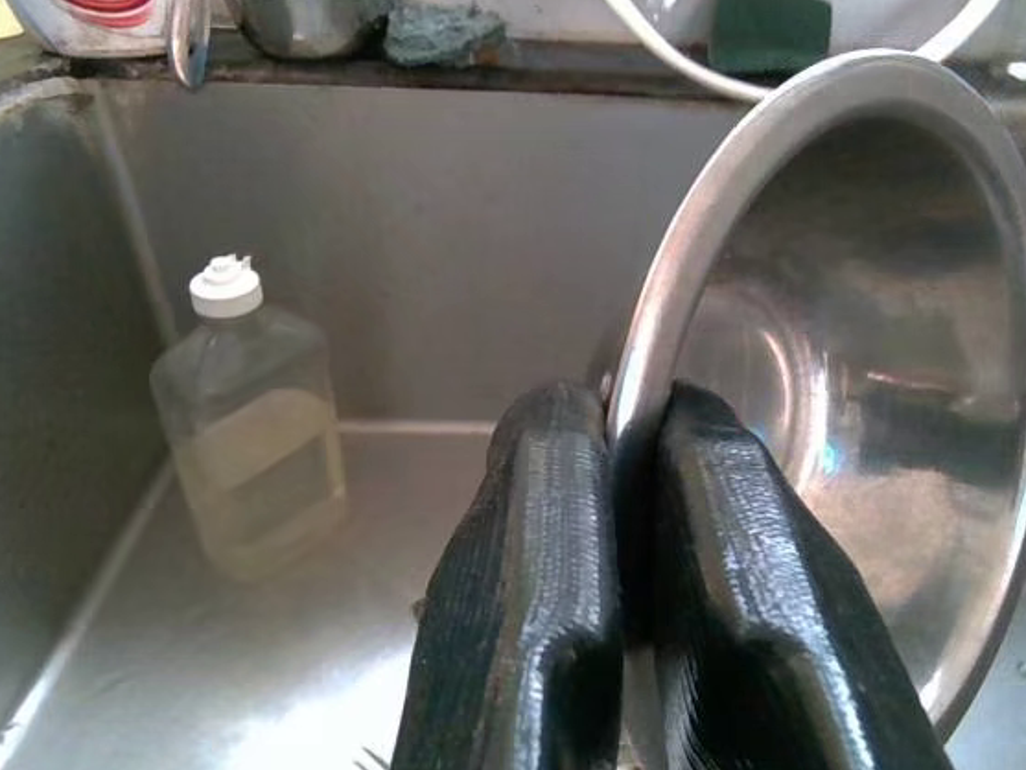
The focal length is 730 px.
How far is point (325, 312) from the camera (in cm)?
40.9
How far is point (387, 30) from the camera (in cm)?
35.1
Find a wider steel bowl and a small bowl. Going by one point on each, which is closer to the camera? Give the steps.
Wider steel bowl: at (850, 279), depth ≈ 15.6 cm
Small bowl: at (303, 11), depth ≈ 33.4 cm
Comparison: 15.6 < 33.4
Answer: wider steel bowl
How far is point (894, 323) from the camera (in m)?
0.159
